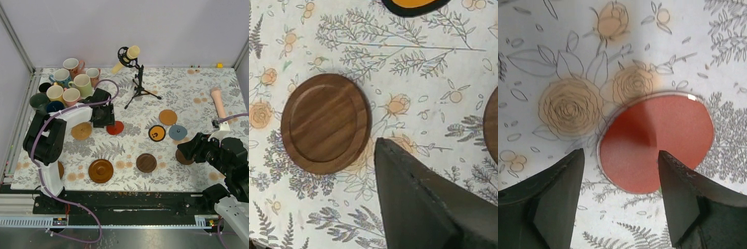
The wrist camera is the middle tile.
**Question:** How far away from the viewer does point 447,105 sit?
**Answer:** 34.6 centimeters

**Question:** Between point 301,7 and point 374,29, how far is it?
**Answer:** 8.6 centimeters

**Question:** What's the camera's distance to point 479,223?
**Answer:** 8.0 centimeters

**Question:** What's the camera's distance to point 250,192?
**Answer:** 40.9 centimeters

**Question:** I'd like the distance from the camera to point 432,210.
**Answer:** 8.8 centimeters

**Question:** Checking: how far is point 490,247 from my camera right now?
**Answer:** 5.9 centimeters

**Question:** Tell me how far into the scene point 374,29 sits, measured from the camera.
**Answer:** 37.9 centimeters

